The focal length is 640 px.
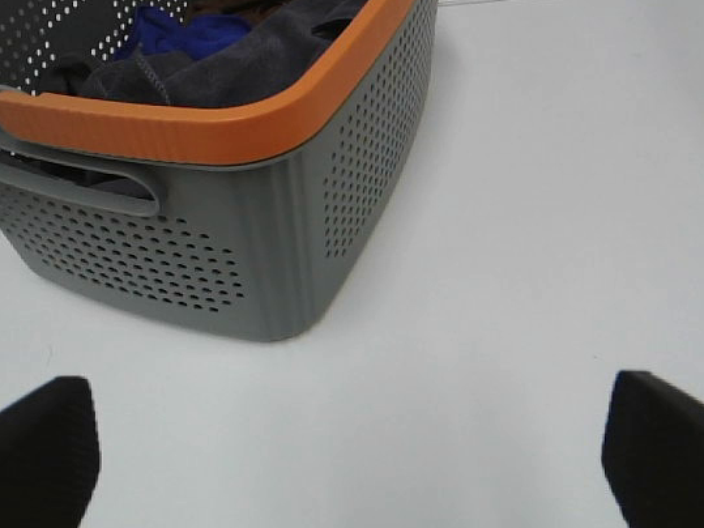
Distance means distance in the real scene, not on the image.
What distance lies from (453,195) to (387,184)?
0.061 meters

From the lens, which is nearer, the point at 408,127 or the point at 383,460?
the point at 383,460

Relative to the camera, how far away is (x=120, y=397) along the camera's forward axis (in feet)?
1.335

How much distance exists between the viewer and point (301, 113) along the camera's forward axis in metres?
0.278

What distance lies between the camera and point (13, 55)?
0.437m

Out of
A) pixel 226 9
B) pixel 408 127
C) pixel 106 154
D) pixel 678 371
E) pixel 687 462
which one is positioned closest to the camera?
pixel 687 462

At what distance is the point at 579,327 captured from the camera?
0.428 m

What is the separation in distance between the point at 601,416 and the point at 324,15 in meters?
0.354

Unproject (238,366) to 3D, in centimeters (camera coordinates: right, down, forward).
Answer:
(-7.3, 6.6, 41.8)

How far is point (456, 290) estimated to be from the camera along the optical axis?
451mm

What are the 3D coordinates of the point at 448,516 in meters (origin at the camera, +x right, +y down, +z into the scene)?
(0.052, 0.136, 0.354)

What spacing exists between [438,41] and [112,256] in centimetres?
42.3

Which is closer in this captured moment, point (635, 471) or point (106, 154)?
point (635, 471)

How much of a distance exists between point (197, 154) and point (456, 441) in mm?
223

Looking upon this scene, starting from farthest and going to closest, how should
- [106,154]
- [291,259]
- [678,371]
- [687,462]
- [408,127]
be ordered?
1. [408,127]
2. [678,371]
3. [291,259]
4. [106,154]
5. [687,462]

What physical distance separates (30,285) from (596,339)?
0.394 meters

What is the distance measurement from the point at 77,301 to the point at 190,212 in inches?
7.23

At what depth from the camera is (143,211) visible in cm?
32.3

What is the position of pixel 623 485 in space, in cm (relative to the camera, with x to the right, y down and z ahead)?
(4.8, 3.9, 11.7)

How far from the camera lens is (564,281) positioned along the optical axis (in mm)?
453

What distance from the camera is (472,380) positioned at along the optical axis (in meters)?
0.405

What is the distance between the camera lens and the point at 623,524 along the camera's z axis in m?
0.348
